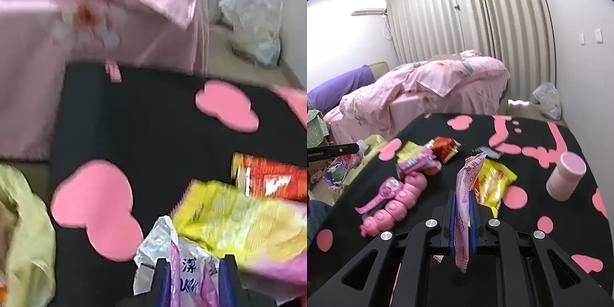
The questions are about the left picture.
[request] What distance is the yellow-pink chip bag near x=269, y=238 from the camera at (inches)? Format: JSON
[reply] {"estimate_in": 8.4}
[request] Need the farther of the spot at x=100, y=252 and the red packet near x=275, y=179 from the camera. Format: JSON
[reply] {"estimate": "red packet near x=275, y=179"}
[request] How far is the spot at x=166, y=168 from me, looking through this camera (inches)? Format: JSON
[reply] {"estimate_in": 11.4}
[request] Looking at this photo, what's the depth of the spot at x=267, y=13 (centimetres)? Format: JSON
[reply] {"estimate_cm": 167.0}
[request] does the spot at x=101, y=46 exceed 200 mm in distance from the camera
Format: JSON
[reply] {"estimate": true}
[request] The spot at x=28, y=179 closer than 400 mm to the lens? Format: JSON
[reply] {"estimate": false}
